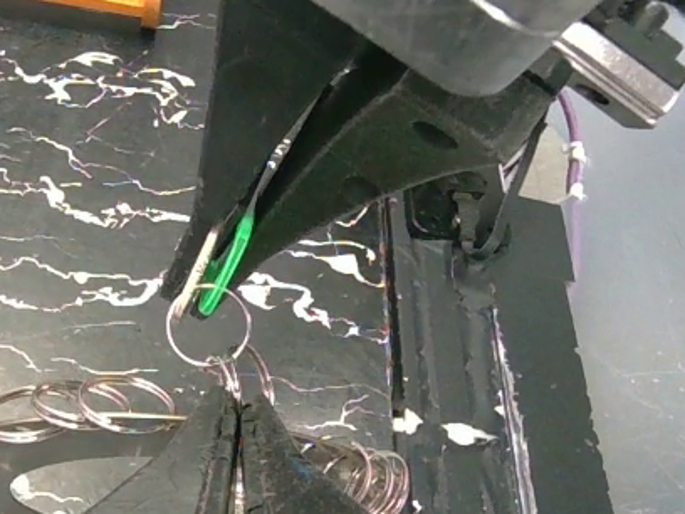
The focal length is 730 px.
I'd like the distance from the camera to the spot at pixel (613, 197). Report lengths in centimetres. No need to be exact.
56
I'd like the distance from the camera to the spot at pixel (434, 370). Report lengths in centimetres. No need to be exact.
42
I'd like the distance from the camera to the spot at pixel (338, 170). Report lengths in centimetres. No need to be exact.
15
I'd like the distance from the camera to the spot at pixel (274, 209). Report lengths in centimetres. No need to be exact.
16
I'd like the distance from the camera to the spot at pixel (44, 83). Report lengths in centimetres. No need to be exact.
45
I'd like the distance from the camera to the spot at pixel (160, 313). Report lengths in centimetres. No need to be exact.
38
